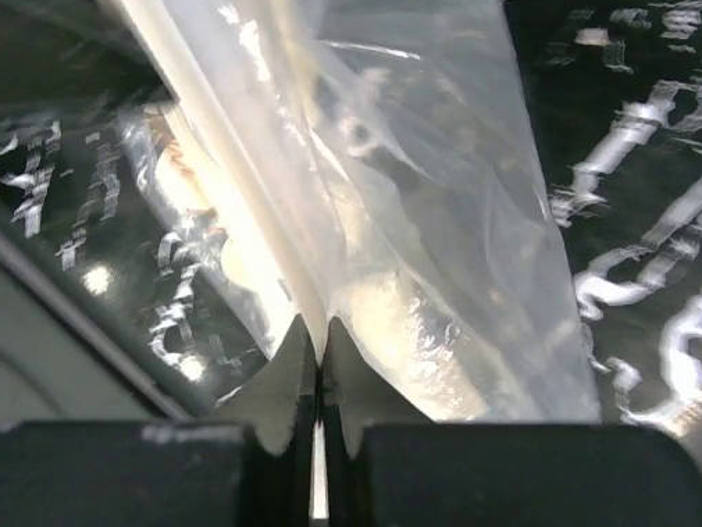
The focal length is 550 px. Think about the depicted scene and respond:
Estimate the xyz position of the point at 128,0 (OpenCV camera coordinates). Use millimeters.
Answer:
(-40, -47, 95)

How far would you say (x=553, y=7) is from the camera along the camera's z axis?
0.22m

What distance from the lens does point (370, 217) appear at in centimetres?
24.9

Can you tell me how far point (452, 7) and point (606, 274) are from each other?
0.13 meters

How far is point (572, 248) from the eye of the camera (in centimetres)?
23.1

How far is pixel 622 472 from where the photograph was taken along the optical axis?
3.3 cm

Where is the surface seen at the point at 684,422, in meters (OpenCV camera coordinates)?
(0.138, 0.066, 0.231)

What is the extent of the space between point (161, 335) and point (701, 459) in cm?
27.2

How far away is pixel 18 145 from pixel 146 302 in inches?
5.09

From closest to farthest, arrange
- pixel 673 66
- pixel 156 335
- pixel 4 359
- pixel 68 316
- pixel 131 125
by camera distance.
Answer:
pixel 673 66 < pixel 131 125 < pixel 156 335 < pixel 68 316 < pixel 4 359

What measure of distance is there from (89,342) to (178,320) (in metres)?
0.07

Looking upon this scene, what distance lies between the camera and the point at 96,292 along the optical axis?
1.068ft

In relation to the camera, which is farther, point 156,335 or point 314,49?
point 156,335

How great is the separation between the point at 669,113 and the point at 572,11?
5.4 cm

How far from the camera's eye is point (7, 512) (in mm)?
30

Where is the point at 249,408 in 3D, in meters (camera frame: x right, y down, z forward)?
(-0.016, 0.022, 0.084)

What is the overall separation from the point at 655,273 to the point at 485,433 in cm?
22.1

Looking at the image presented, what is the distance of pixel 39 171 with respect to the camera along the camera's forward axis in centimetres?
32.2

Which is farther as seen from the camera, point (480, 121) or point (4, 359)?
point (4, 359)

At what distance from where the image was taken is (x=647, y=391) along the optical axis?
0.23m

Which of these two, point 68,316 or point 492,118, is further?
point 68,316

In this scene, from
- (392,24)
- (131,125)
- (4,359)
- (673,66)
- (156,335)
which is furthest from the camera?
(4,359)

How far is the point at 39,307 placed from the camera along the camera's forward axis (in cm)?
34.4
